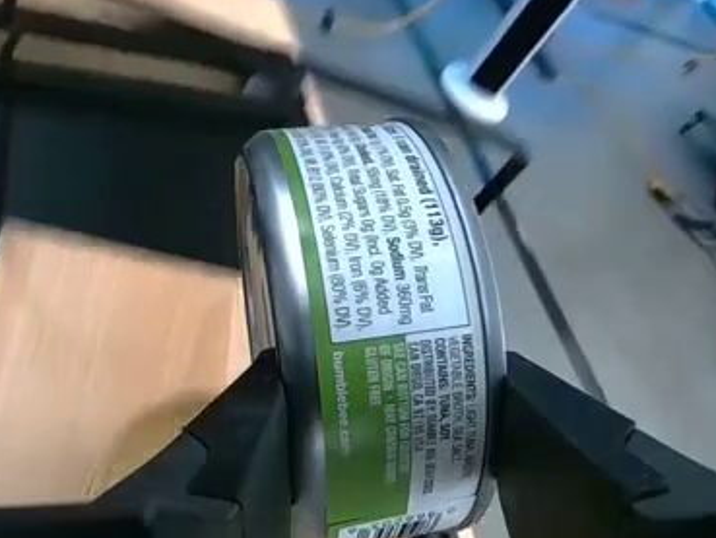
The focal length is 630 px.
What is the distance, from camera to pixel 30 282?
286mm

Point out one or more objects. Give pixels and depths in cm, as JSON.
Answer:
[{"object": "green-labelled can", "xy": [369, 331], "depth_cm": 9.0}]

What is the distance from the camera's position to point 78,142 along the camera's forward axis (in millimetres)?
398

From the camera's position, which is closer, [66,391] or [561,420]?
[561,420]

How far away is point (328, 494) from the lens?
92 millimetres

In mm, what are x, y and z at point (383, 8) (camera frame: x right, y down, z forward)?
(108, -1137, 2766)

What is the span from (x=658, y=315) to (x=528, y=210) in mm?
586

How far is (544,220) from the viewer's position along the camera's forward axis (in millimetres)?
2286

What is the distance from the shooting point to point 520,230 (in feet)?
7.18

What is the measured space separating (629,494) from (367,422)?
3.8 centimetres

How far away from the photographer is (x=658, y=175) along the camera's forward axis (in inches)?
113.28

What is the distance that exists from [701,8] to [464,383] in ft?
16.83

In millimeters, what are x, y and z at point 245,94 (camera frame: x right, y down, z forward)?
(-88, -136, 489)

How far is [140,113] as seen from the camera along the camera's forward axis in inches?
17.20

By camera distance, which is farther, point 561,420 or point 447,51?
point 447,51

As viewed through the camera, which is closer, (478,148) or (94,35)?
(94,35)

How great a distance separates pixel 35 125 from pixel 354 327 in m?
0.38

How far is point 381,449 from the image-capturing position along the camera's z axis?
91 millimetres
